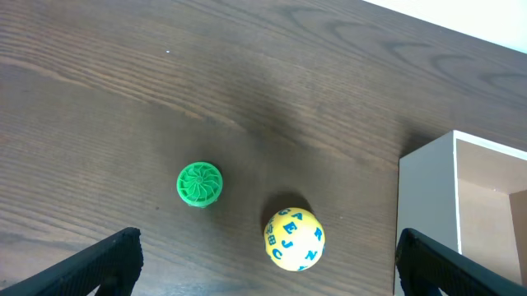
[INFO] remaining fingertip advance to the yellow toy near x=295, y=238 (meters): 0.13
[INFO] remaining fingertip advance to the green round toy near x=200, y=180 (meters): 0.19
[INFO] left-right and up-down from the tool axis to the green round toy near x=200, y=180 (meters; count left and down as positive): +0.07, +0.10
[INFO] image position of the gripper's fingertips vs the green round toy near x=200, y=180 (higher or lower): lower
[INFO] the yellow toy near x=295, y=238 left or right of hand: right
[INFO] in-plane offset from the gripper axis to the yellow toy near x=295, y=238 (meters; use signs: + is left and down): -0.03, +0.12
